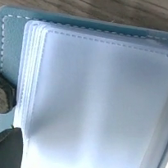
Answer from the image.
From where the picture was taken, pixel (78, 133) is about 15.1 centimetres away.
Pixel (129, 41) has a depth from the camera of 13.3 centimetres.
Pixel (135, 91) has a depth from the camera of 14.1 centimetres.
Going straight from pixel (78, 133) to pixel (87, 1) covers 6.7 centimetres.
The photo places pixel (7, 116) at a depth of 15.7 centimetres.
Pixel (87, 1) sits 17.8 centimetres from the camera.
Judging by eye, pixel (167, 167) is 15.5 centimetres from the camera.
